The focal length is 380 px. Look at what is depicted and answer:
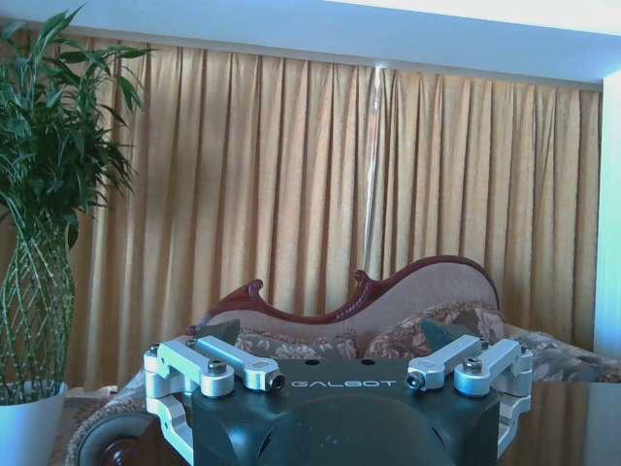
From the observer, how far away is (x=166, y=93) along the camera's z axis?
2516 mm

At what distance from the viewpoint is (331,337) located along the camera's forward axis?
188.5cm

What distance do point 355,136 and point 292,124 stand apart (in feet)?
1.45

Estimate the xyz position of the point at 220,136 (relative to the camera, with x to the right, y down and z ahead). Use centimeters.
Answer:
(-60.8, -68.1, 256.0)

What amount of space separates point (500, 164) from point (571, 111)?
0.71 m

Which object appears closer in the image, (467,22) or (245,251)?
(467,22)

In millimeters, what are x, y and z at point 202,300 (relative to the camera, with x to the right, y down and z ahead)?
(-731, 417, 2558)

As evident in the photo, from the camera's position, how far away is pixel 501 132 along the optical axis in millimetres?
2793

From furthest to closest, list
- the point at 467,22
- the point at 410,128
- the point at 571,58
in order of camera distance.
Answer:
the point at 410,128
the point at 571,58
the point at 467,22

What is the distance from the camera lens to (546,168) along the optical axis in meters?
2.84

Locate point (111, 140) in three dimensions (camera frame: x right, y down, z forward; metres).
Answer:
(-1.293, -0.631, 2.454)

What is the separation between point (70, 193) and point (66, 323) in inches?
24.52

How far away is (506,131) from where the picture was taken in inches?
110.20

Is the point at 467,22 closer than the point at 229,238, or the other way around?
the point at 467,22

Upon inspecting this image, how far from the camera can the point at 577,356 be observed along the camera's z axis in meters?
1.49

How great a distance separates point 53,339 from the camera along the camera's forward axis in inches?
71.12

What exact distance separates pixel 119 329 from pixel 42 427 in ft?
2.55

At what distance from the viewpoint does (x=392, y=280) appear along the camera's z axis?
83.76 inches

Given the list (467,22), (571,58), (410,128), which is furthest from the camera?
(410,128)

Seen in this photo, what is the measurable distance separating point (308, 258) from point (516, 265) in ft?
5.05

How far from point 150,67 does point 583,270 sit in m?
3.36

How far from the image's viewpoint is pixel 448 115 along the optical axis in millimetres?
2764
